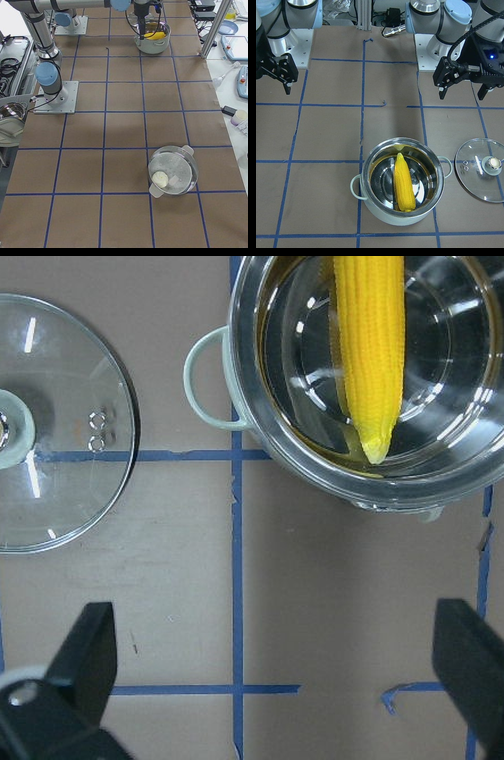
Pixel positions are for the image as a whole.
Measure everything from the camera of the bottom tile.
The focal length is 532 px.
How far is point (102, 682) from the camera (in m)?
0.13
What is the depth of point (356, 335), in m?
0.40
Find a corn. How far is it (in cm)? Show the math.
Pixel: (370, 328)
Opposite edges: (339, 341), (404, 337)
Span in pixels = √((404 − 339)² + (341 − 337)²) = 65 px
Actual span ≈ 4.9 cm
Distance from the camera = focal length × actual span / span in pixels = 532 × 4.9 / 65 = 40.1 cm
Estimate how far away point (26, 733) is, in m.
0.09
